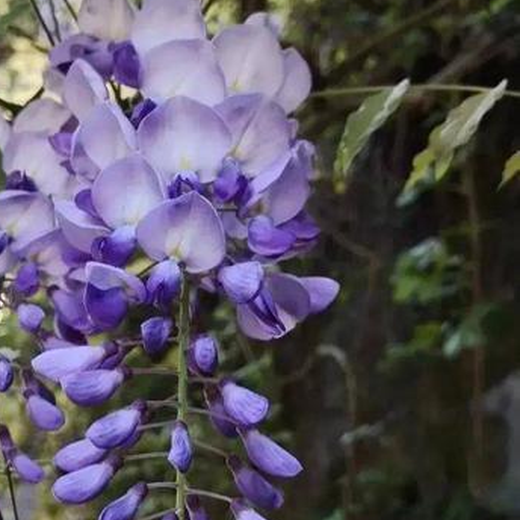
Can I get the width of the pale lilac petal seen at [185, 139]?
Around 2.2cm, I'd say.
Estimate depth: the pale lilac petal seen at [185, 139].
It's roughly 39.3cm from the lens.
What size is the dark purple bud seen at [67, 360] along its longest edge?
Around 1.7cm, longest side.
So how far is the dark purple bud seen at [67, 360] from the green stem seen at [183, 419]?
roughly 3.4cm
